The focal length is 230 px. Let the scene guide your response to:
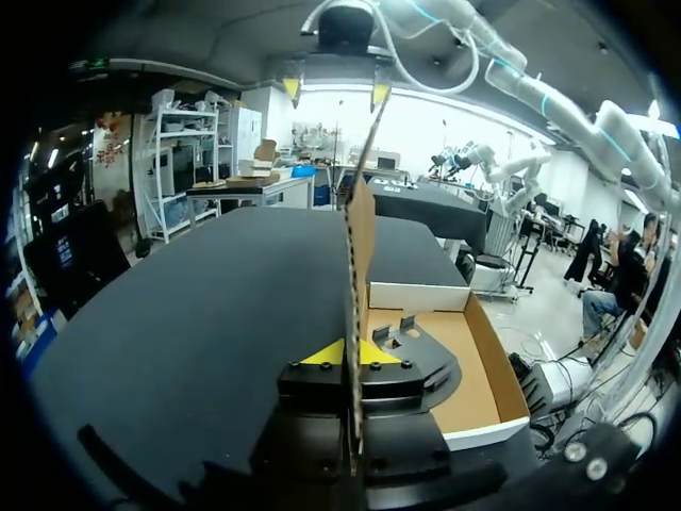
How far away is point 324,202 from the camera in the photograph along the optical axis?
13.183 feet

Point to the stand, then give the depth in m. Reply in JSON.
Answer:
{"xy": [401, 328], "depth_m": 0.241}

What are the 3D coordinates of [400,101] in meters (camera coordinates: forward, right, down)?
(3.596, 1.016, -3.280)

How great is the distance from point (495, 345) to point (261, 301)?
0.299 m

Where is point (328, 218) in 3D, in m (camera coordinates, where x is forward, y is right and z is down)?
(0.669, -0.067, -0.135)

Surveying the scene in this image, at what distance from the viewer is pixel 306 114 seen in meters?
3.995

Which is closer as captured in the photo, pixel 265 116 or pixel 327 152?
pixel 265 116

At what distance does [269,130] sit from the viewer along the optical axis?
3748mm

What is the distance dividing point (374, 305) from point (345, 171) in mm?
4245

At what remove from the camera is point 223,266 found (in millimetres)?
372

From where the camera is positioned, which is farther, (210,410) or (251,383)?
(251,383)

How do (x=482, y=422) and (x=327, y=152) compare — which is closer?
(x=482, y=422)

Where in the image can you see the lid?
(356, 256)

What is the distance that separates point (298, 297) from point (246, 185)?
1260mm

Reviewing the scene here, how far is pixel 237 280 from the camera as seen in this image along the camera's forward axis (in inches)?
13.23

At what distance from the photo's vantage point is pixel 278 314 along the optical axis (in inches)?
10.84

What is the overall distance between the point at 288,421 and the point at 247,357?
18.0 cm

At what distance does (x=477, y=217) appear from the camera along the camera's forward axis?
42.85 inches

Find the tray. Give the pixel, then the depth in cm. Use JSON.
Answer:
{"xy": [474, 357], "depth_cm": 20.8}

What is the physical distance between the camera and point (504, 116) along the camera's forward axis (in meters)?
3.132
